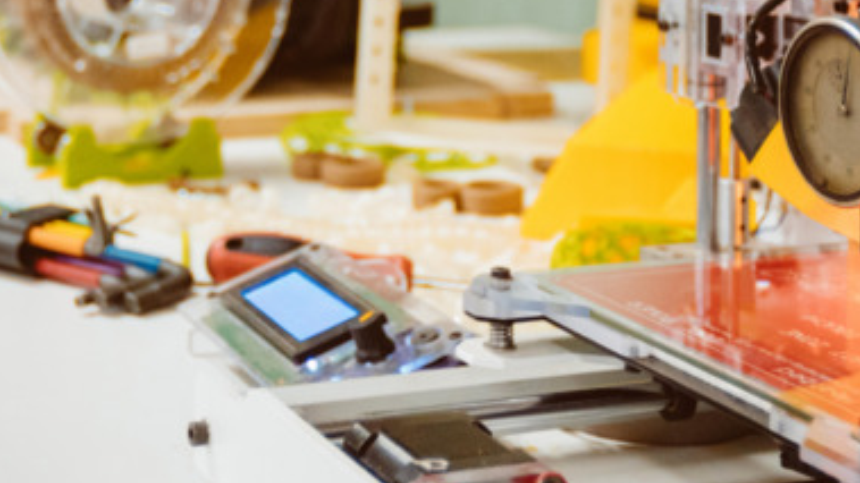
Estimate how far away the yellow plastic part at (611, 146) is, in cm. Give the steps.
Endpoints: (523, 214), (694, 213)
True size ~ 11.1 cm
Size in pixels = sqrt((694 - 523)**2 + (214 - 213)**2) = 171 px
Focal length ~ 1710 px
Distance from the camera = focal length * true size / size in pixels = 1710 * 11.1 / 171 = 111.0 cm
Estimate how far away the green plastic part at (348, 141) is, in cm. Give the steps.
Endpoints: (280, 137), (495, 157)
True size ~ 18.3 cm
Size in pixels = sqrt((495 - 280)**2 + (157 - 137)**2) = 216 px
Distance from the camera = focal length * true size / size in pixels = 1710 * 18.3 / 216 = 144.9 cm
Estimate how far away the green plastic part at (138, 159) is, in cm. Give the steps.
Endpoints: (54, 160), (221, 148)
True size ~ 13.1 cm
Size in pixels = sqrt((221 - 54)**2 + (160 - 148)**2) = 167 px
Distance from the camera = focal length * true size / size in pixels = 1710 * 13.1 / 167 = 134.1 cm
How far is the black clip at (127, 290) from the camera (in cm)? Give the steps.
Endpoints: (77, 305), (191, 273)
True size ~ 6.8 cm
Size in pixels = sqrt((191 - 77)**2 + (305 - 273)**2) = 118 px
Distance from the camera = focal length * true size / size in pixels = 1710 * 6.8 / 118 = 98.5 cm
